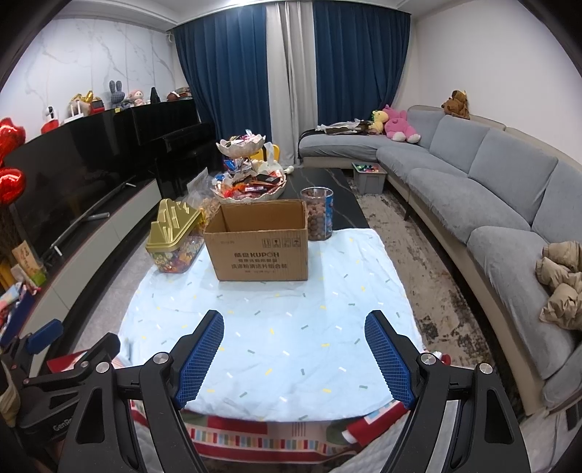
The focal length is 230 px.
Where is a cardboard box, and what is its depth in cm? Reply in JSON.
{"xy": [253, 242], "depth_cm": 47.4}
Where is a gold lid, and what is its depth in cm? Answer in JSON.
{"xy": [176, 217], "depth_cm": 57.9}
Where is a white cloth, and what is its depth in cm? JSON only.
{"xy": [291, 72], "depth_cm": 205.1}
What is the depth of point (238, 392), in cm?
32.9
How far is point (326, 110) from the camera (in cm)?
237.8
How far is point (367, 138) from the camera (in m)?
1.973
